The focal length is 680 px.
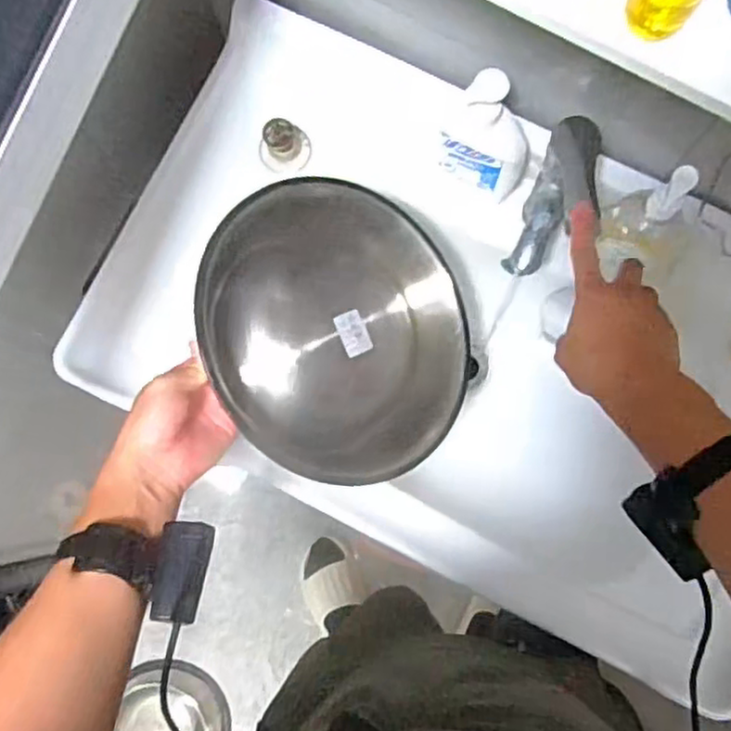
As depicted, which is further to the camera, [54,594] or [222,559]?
[222,559]

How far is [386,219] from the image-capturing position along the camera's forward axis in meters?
0.664

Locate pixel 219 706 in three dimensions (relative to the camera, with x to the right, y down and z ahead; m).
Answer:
(-0.305, 0.715, 1.395)

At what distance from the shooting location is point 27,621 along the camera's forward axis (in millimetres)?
429

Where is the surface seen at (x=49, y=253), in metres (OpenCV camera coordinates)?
(-0.392, -0.138, 0.872)

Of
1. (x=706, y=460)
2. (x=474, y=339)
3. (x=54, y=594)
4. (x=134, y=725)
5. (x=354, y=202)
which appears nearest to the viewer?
(x=706, y=460)

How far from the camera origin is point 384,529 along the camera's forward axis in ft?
2.379

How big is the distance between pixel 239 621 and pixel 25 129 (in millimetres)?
1212

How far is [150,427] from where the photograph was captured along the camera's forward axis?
53.7cm

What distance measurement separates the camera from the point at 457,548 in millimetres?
714

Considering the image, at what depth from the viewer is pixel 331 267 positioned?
65.2 centimetres

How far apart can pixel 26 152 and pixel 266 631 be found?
120.7 centimetres

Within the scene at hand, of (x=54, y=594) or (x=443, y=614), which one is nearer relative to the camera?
(x=54, y=594)

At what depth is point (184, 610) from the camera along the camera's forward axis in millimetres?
463

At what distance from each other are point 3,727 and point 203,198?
57.2cm

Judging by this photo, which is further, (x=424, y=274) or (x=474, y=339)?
(x=474, y=339)

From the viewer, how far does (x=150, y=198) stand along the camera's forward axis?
77.5cm

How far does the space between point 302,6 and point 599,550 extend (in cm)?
69.4

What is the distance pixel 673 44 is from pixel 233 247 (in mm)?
377

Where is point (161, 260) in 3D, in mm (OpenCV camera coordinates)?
(-230, -119, 789)

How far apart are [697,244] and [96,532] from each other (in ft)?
2.104

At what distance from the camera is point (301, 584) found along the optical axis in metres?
1.396

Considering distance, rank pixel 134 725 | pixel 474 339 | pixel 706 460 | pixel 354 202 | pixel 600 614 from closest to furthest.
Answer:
pixel 706 460, pixel 354 202, pixel 600 614, pixel 474 339, pixel 134 725
